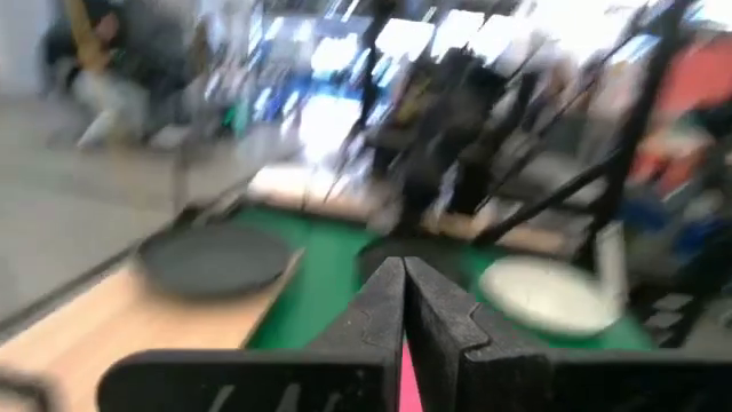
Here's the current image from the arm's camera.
Depth check: which is nearer the camera, the point at (578, 270) or the point at (323, 284)? Use a full sentence. -> Out of the point at (578, 270) and the point at (323, 284), closest to the camera is the point at (323, 284).
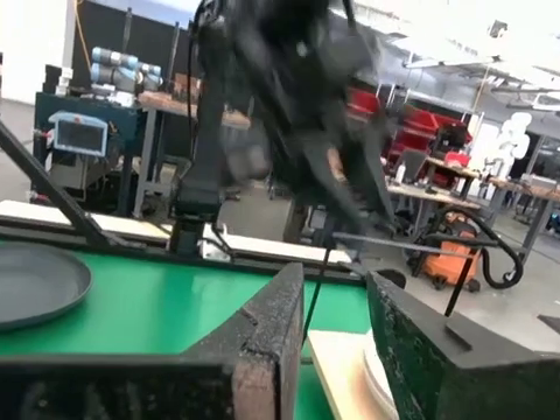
Depth check: which is nearer the camera, the point at (329, 90) or the point at (494, 198)? Use a full sentence. -> Out of the point at (329, 90) and the point at (494, 198), closest to the camera is the point at (329, 90).
